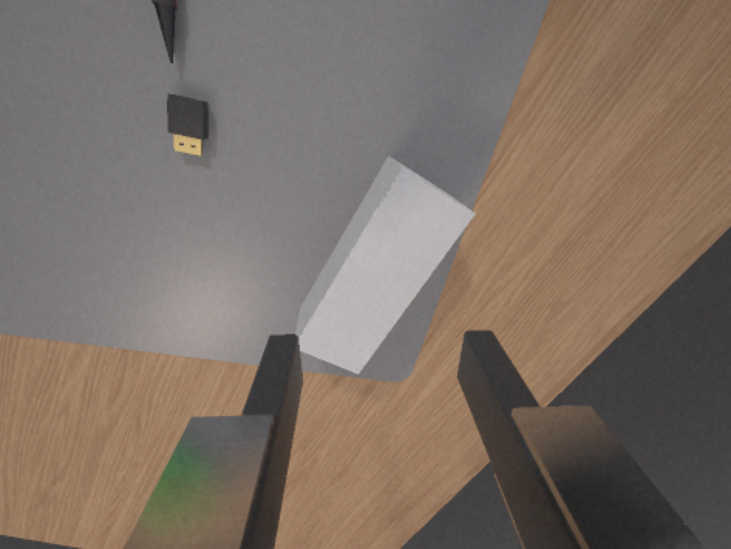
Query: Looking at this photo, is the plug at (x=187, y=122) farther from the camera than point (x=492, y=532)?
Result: no
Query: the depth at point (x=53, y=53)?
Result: 170 millimetres
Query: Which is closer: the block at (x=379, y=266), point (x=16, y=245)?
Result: the block at (x=379, y=266)
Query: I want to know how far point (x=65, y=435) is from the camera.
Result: 282 millimetres
